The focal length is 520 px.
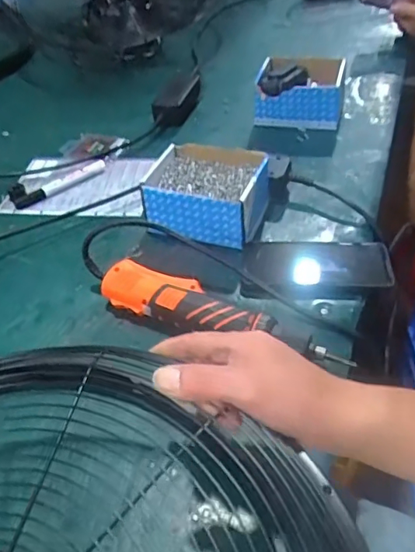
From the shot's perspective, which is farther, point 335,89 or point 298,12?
point 298,12

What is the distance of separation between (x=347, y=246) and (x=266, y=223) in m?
0.112

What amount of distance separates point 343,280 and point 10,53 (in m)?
0.992

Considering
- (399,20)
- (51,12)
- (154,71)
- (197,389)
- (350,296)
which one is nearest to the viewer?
(197,389)

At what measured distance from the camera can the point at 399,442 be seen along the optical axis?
34.6 centimetres

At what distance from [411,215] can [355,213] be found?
1.671 feet

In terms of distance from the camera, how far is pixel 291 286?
1.826ft

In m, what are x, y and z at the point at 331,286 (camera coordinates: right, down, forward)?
(0.131, 0.011, 0.554)

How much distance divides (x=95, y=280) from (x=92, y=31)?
77.1 centimetres

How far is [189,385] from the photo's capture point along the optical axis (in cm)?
32.3

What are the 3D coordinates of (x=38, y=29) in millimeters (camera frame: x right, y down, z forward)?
(-392, -571, 1179)

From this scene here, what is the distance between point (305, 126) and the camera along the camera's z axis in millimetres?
812

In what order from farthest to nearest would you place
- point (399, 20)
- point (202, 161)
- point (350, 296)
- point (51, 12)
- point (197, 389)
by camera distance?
point (51, 12), point (399, 20), point (202, 161), point (350, 296), point (197, 389)

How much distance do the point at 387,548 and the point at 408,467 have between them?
0.739ft

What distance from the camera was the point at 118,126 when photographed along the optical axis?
0.937m

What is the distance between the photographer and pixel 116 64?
104.1cm

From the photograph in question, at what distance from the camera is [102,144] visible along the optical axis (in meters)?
0.843

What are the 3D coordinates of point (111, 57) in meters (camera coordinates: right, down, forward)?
(-0.194, -0.442, 1.034)

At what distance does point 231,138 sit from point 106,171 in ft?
0.726

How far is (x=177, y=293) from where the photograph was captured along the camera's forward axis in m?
0.526

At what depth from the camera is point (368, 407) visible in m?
0.334

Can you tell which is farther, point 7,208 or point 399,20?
point 399,20

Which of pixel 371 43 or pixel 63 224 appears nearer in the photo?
pixel 63 224
